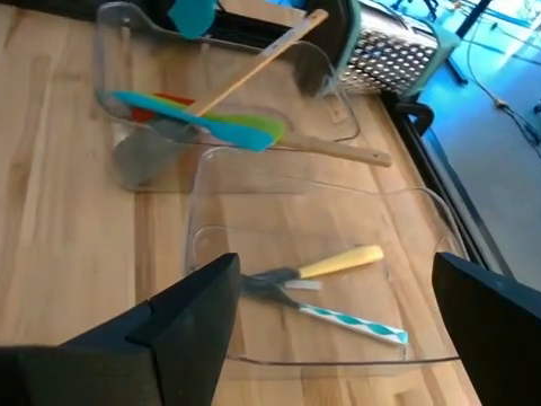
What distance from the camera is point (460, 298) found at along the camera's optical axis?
0.086m

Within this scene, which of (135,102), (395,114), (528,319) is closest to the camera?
(528,319)

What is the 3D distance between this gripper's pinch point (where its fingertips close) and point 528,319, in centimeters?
5.2

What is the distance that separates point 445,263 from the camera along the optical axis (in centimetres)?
9.4

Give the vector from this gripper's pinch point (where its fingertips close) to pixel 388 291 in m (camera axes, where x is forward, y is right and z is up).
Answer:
(0.299, 0.113, -0.083)

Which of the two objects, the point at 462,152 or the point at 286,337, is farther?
the point at 462,152

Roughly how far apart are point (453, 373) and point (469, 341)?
356 millimetres

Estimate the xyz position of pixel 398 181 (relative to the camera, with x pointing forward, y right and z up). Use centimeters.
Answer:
(52.8, 19.1, 3.3)

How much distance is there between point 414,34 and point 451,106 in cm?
245.2

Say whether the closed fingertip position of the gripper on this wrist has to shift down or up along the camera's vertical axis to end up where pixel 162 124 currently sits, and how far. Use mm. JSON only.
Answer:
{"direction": "up", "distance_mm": 101}

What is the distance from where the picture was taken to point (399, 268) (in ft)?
1.413

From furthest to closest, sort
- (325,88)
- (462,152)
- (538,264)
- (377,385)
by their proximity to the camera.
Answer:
(462,152) → (538,264) → (325,88) → (377,385)

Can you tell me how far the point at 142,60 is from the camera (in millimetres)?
503

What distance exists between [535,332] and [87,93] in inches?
19.08

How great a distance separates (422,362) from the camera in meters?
0.364

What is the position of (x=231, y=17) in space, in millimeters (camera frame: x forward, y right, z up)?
(593, -61, 297)

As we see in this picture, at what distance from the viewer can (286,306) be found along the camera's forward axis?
36.1 centimetres

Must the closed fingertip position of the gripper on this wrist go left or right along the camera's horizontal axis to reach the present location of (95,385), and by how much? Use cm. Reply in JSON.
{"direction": "left", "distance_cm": 4.3}

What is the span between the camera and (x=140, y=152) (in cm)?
41.0

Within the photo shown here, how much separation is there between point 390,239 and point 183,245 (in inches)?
9.98

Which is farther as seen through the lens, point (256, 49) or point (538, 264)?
point (538, 264)

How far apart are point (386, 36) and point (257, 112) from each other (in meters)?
0.216

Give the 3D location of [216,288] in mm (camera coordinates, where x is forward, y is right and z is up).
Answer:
(86, -12, -20)

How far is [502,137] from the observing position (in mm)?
2595

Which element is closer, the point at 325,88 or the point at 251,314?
the point at 251,314

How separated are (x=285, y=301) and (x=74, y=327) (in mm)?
178

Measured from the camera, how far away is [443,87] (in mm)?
2795
